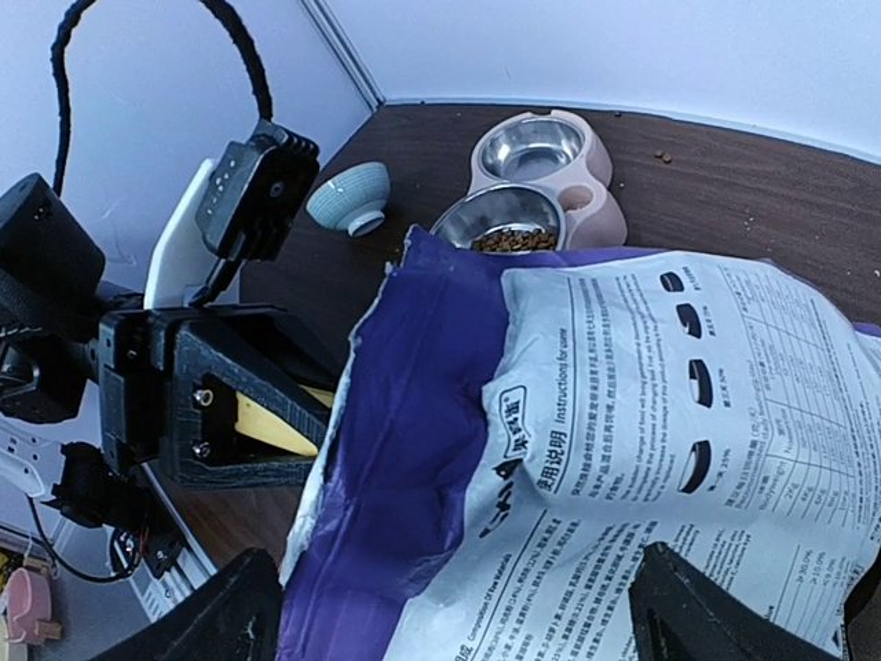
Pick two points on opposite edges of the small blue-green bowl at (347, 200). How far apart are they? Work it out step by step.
Physical span: about 10.1 cm
Opposite edges: (320, 225), (390, 178)
Span in pixels = sqrt((390 - 320)^2 + (225 - 178)^2) = 84 px
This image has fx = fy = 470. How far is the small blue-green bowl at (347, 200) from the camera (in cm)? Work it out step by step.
Distance = focal length * physical span / span in pixels = 470 * 10.1 / 84 = 56.5 cm
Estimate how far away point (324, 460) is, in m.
0.125
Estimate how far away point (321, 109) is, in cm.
75.3
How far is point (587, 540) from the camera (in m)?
0.147
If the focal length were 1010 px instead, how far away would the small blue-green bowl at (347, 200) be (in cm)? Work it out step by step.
Distance = focal length * physical span / span in pixels = 1010 * 10.1 / 84 = 121.4 cm
